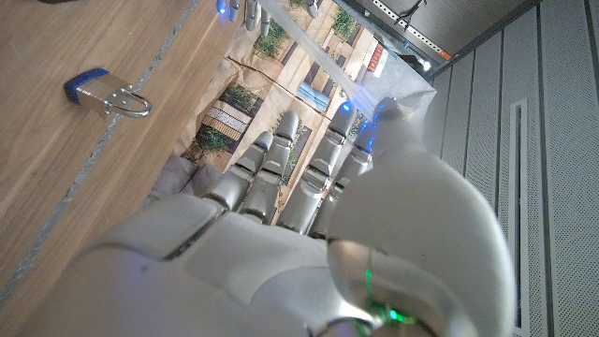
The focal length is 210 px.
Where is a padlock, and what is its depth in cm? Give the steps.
Location: (96, 89)
Opposite edges: (100, 113), (117, 78)
Size in pixels = √((117 − 100)² + (113 − 78)²) = 39 px
Physical size ≈ 5.0 cm
Distance = focal length × physical size / size in pixels = 210 × 5.0 / 39 = 26.9 cm
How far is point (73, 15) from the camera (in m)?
0.22
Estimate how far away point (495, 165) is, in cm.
128.6
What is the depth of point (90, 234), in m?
0.39
